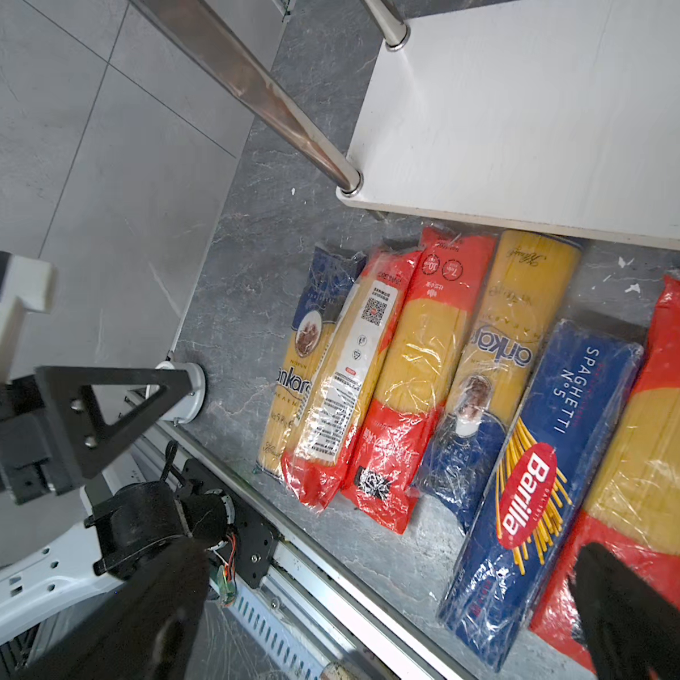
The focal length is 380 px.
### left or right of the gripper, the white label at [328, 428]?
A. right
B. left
B

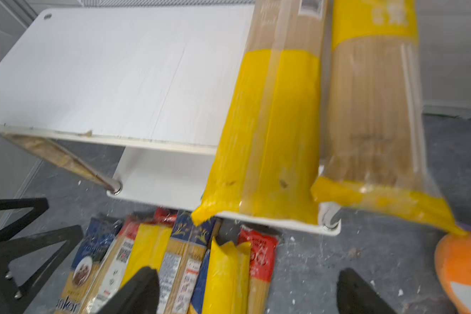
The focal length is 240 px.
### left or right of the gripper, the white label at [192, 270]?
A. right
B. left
B

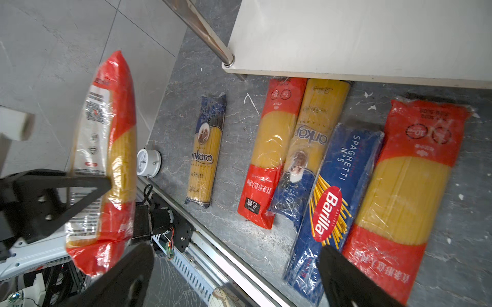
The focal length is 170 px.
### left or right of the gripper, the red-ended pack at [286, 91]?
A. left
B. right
B

